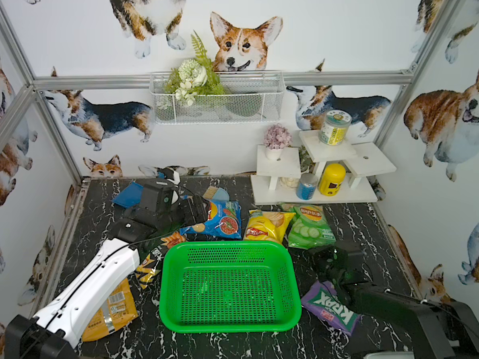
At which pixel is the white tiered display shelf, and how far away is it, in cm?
(311, 171), 114.5 cm
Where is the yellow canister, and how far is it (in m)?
(332, 178), 1.085 m
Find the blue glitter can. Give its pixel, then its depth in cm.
(306, 186), 109.7 cm
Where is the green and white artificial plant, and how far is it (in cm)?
(195, 76), 79.3 cm
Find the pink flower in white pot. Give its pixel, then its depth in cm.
(276, 137), 99.8 cm
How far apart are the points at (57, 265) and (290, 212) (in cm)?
81.0
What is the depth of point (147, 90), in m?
0.938
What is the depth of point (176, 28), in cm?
84.9
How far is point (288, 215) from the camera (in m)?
1.016
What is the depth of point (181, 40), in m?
0.873
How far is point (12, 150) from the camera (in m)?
0.861
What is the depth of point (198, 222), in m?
0.716
